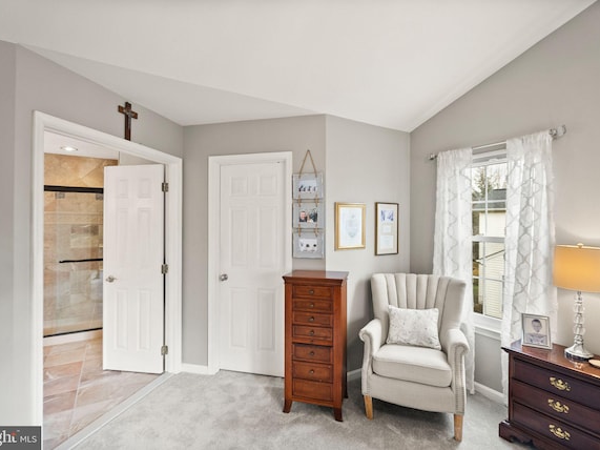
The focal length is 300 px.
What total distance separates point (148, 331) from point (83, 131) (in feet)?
6.16

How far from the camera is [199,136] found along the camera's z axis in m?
2.96

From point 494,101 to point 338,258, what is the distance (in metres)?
1.84

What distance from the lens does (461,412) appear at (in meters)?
1.94

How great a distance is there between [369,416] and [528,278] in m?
1.55

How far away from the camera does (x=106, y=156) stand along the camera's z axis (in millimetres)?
3797

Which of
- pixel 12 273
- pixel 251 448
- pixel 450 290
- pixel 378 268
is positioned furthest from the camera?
pixel 378 268

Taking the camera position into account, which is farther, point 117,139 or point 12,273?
point 117,139

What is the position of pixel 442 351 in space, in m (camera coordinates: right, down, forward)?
(1.11, 0.98, 2.28)

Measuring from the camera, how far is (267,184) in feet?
9.26

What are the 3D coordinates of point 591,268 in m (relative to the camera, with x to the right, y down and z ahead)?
(1.69, 0.25, 1.69)

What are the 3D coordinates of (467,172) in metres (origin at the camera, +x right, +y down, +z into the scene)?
(1.49, -0.46, 2.61)

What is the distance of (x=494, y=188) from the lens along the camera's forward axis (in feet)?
8.38

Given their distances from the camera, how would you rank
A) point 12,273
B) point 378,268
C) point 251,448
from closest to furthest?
1. point 12,273
2. point 251,448
3. point 378,268

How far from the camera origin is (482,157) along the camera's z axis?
253 cm

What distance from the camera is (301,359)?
2.26 meters

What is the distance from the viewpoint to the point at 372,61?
82.9 inches

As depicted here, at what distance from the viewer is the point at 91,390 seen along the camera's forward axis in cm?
261

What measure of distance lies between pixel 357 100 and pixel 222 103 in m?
1.14

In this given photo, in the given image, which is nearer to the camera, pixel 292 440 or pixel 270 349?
pixel 292 440

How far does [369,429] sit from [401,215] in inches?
76.6

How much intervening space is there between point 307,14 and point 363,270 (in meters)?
2.09

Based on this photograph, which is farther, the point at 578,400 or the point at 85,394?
the point at 85,394
